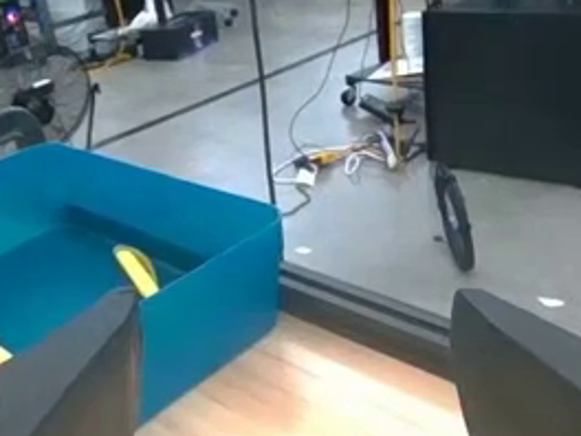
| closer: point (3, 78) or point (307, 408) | point (307, 408) |
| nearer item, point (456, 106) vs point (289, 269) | point (289, 269) |
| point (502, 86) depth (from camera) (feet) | 7.8 |
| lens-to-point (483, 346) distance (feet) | 0.3 |
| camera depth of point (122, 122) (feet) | 12.0 |
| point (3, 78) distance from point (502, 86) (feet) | 7.0 |
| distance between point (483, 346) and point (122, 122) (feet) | 12.2 |
